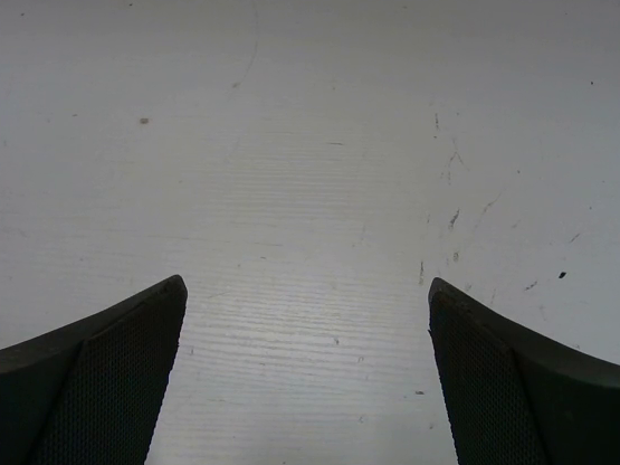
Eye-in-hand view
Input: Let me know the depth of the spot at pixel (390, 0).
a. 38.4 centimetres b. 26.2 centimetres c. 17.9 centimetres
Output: a.
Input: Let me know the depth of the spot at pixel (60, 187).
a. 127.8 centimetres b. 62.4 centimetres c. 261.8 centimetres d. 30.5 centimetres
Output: d.
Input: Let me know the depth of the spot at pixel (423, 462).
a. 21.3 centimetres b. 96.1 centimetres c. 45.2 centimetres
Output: a.
